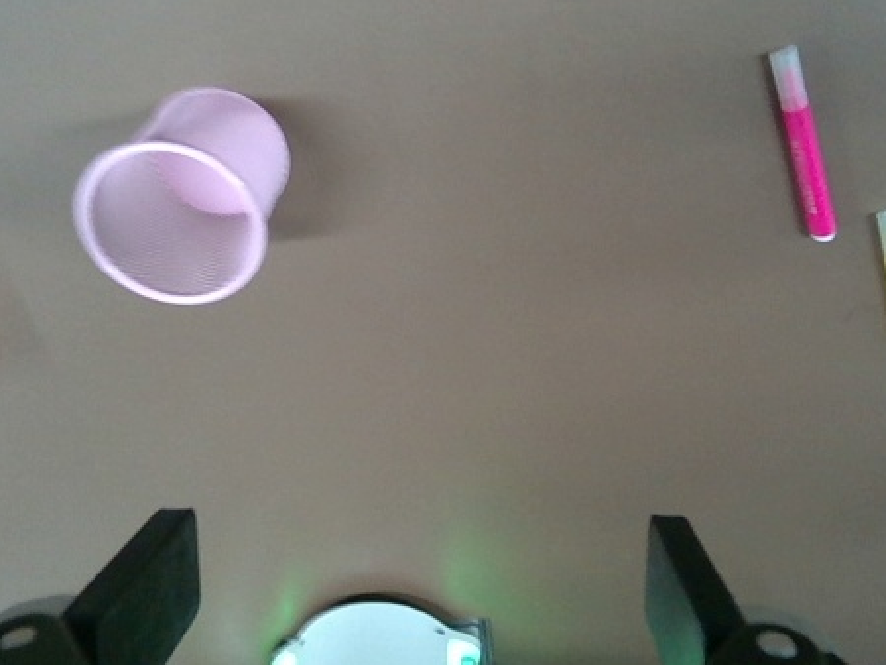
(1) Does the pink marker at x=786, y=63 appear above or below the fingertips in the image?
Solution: Above
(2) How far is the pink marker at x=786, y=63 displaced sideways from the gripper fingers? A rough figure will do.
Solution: Right: 8 inches
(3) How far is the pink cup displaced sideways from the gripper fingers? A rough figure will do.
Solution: Left: 7 inches
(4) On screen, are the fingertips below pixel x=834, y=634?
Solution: No
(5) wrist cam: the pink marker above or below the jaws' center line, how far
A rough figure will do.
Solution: Up: 6 inches
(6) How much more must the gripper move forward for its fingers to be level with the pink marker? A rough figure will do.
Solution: Approximately 11 inches
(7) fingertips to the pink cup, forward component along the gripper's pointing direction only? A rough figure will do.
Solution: Approximately 12 inches
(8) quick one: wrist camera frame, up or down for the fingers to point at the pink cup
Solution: Up
